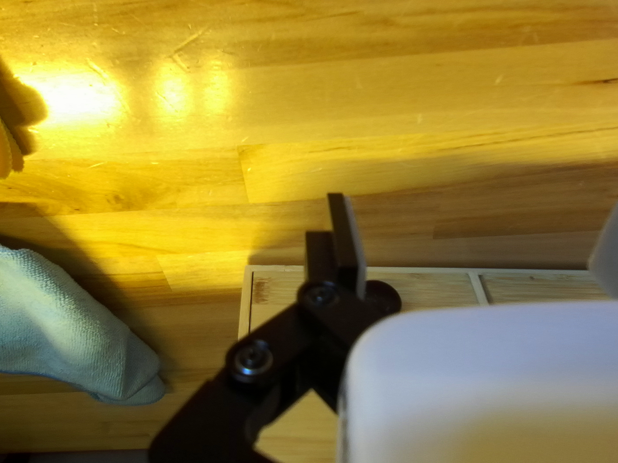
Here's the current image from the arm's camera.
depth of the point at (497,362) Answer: 2.7 inches
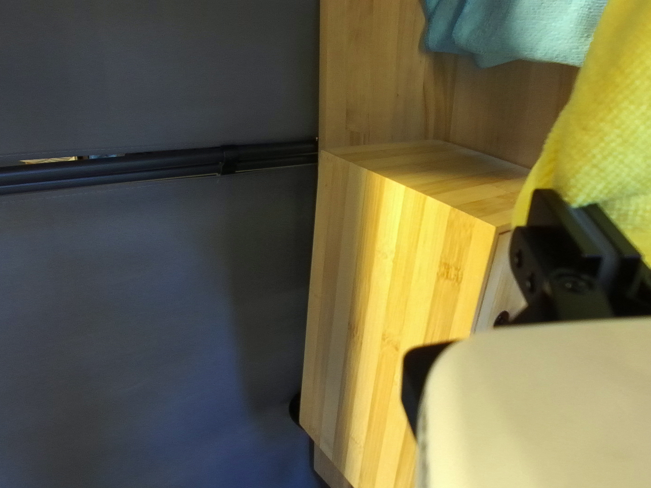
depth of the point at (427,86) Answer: 20.6 inches
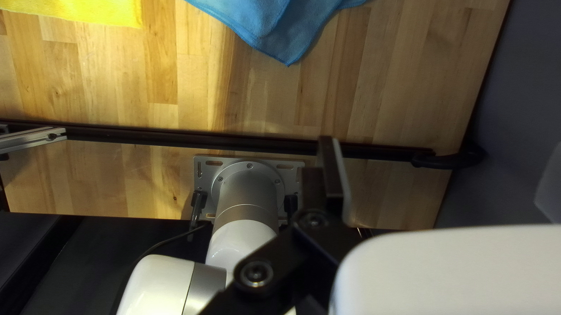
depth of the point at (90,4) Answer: 19.6 inches
